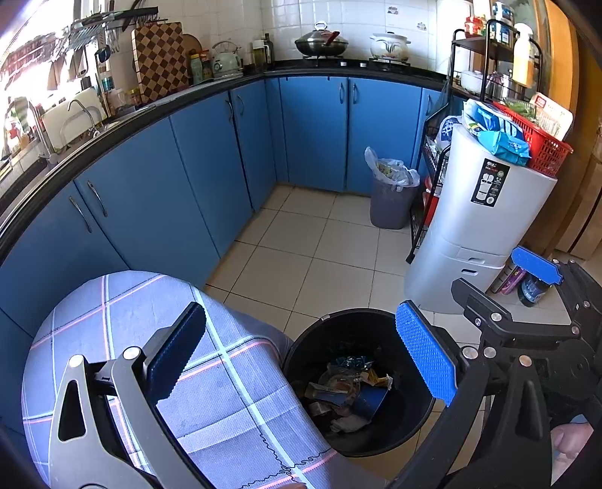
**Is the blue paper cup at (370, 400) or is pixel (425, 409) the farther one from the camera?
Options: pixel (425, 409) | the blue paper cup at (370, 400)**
the blue paper cup at (370, 400)

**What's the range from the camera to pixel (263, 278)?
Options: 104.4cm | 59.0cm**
104.4cm

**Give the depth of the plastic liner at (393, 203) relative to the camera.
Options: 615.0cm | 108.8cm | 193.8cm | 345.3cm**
108.8cm

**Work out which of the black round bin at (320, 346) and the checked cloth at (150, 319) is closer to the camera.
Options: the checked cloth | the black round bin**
the checked cloth

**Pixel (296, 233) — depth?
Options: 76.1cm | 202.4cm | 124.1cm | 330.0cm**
124.1cm

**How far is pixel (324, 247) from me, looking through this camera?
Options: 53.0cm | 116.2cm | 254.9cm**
116.2cm

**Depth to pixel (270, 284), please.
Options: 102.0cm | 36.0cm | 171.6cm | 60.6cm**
102.0cm

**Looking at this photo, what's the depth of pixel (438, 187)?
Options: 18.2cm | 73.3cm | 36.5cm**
73.3cm

